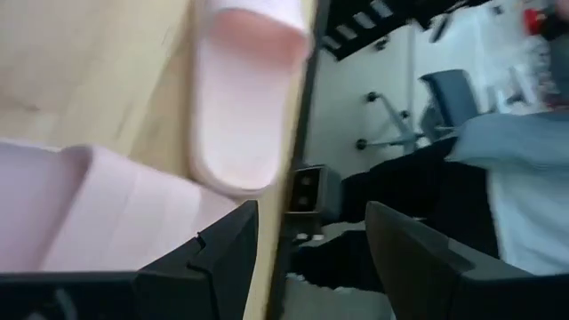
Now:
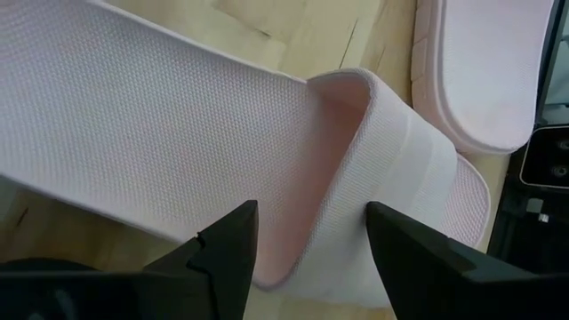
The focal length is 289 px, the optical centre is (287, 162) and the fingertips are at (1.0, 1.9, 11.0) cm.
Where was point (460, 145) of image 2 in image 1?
[221, 190]
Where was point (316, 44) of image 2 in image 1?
[90, 116]
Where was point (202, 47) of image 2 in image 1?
out of view
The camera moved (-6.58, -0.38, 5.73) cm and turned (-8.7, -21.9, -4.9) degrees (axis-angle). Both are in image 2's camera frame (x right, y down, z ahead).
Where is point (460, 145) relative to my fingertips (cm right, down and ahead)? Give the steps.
Same point in image 1: (221, 190)
Lens distortion: small
Corrected for the turn = (221, 190) rotated by (8.7, 21.9, 4.9) degrees = (333, 145)
Shift in x = 333 - 460 = -127 px
Pixels from centre = 333 - 287 = 46 px
Depth = (focal length · move right - pixels from centre · move ahead) / shift = (289 · (-6.58) - 46 · 5.73) / (-127) = (-1901.62 - 263.58) / (-127) = -2165.2 / (-127) = 17.0 cm
Right of the camera = (x - centre x) · depth / focal length = (460 - 287) · 17.0 / 289 = 10.2 cm
Down from the camera = (y - centre y) · depth / focal length = (145 - 162) · 17.0 / 289 = -1.0 cm
Offset = (right, down, depth) - fingertips = (10.2, -1.0, 17.0) - (1.0, 1.9, 11.0) = (9.2, -2.9, 6.0) cm
Between the fingers? no
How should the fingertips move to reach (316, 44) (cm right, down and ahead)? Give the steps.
Same point in image 1: (90, 116)
Lens distortion: small
Corrected for the turn = (90, 116) rotated by (8.7, 21.9, 4.9) degrees = (225, 70)
Shift in x = 225 - 316 = -91 px
Pixels from centre = 225 - 287 = -62 px
Depth = (focal length · move right - pixels from centre · move ahead) / shift = (289 · (-6.58) - (-62) · 5.73) / (-91) = (-1901.62 - (-355.26)) / (-91) = -1546.36 / (-91) = 17.0 cm
Right of the camera = (x - centre x) · depth / focal length = (316 - 287) · 17.0 / 289 = 1.7 cm
Down from the camera = (y - centre y) · depth / focal length = (44 - 162) · 17.0 / 289 = -6.9 cm
Offset = (right, down, depth) - fingertips = (1.7, -6.9, 17.0) - (1.0, 1.9, 11.0) = (0.7, -8.8, 6.0) cm
Between the fingers? no
